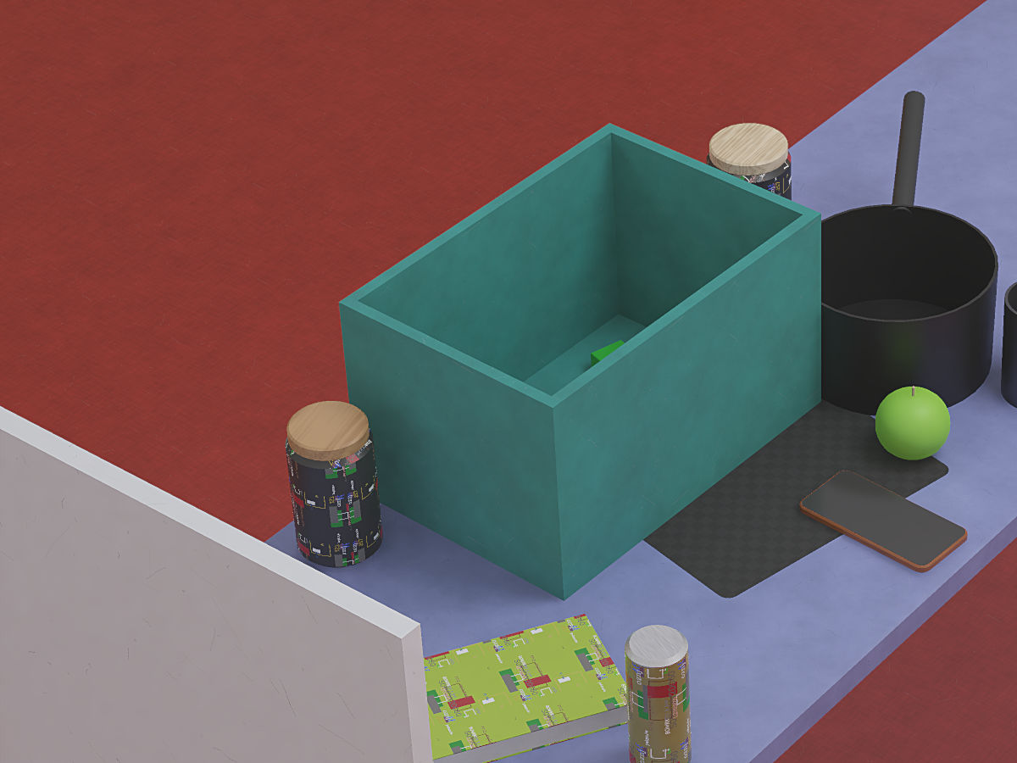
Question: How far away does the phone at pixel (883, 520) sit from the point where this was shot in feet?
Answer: 10.3

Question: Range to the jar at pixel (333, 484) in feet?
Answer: 10.1

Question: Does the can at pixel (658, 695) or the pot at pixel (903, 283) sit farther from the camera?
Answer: pot

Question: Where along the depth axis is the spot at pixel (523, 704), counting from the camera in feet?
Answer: 9.7

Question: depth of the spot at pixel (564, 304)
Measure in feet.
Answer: 11.0

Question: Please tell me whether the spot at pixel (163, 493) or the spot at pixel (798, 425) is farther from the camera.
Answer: spot at pixel (798, 425)

